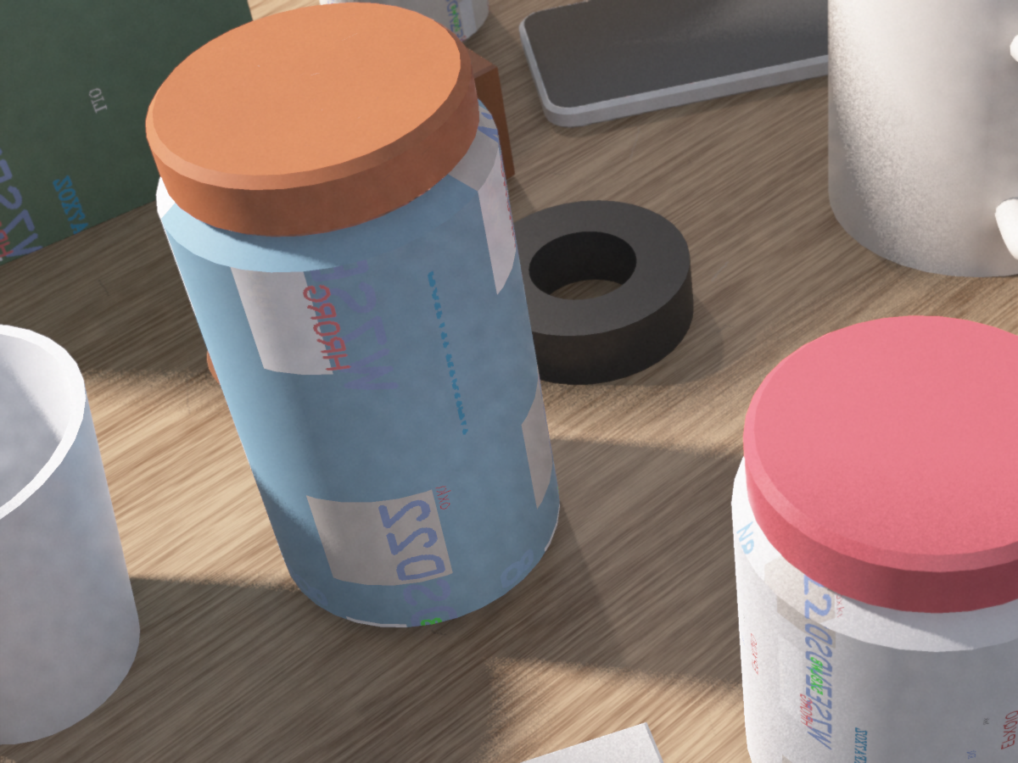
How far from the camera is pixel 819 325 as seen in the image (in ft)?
1.486

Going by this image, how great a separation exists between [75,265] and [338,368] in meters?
0.232

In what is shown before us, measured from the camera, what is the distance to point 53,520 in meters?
0.340

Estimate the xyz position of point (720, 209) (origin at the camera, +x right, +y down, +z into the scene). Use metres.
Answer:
(0.068, -0.055, 0.499)

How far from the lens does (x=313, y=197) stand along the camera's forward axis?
0.300m

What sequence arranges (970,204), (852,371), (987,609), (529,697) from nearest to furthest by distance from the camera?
1. (987,609)
2. (852,371)
3. (529,697)
4. (970,204)

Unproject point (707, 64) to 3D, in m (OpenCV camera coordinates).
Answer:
(0.070, -0.112, 0.548)

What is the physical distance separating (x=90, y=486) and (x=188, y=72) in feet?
0.315

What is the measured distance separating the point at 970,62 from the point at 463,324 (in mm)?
170

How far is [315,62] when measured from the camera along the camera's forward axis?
32.7 centimetres

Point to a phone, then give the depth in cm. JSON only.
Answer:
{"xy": [668, 53], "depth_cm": 55.7}

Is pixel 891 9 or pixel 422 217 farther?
pixel 891 9

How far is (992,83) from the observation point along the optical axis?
0.414 metres

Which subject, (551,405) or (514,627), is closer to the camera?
(514,627)

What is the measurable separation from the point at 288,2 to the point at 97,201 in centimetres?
15.0

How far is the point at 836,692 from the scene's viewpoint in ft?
0.941

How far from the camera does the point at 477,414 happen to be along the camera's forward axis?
348mm

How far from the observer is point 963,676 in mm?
273
